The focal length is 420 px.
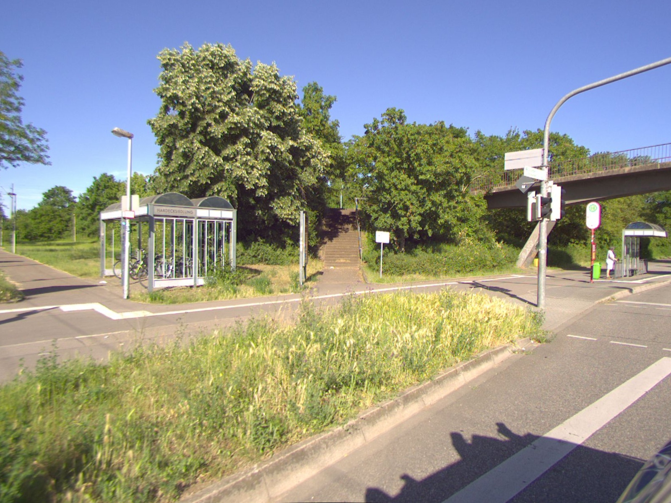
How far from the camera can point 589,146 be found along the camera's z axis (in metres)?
32.4

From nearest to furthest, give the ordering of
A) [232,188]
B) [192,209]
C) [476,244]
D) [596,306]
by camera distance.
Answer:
[596,306], [192,209], [232,188], [476,244]

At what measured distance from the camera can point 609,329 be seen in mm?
8091

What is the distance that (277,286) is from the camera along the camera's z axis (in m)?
14.1

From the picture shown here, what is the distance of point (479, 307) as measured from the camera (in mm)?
6788

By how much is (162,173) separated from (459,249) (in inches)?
569

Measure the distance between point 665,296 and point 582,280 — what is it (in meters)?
4.62

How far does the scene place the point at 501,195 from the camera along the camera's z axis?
1171 inches

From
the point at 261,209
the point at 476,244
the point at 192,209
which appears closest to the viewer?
the point at 192,209

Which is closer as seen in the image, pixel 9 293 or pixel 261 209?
pixel 9 293

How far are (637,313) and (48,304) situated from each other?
47.2 feet

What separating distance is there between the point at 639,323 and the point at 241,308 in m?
8.73

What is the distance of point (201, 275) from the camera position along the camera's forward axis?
1377 cm

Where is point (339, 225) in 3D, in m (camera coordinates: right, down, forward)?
(0.32, -1.79, 30.03)

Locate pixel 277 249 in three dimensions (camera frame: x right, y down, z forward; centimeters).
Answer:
(-299, -10, 2143)

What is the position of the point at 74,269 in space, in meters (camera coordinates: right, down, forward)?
(-11.79, 0.78, 18.74)

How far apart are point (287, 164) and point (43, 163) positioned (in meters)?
16.3

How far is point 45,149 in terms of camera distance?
24.0 meters

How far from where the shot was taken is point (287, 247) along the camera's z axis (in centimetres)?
2150

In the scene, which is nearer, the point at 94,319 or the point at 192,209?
the point at 94,319

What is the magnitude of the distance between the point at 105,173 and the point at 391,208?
58.4 meters

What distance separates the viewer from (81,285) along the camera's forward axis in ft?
45.5

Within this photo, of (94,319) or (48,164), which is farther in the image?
(48,164)
